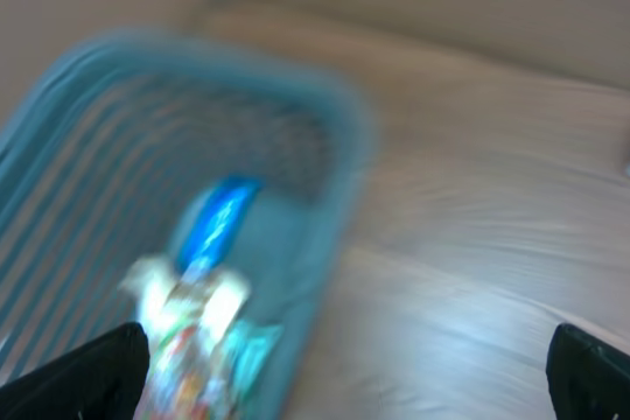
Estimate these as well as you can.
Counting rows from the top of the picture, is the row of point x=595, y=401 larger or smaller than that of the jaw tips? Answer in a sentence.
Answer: The row number is larger for point x=595, y=401.
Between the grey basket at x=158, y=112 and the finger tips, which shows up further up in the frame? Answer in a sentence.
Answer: The grey basket at x=158, y=112 is further up in the frame.
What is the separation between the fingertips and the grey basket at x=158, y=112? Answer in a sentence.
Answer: The gap from the gripper tips to the grey basket at x=158, y=112 is around 0.385 metres.
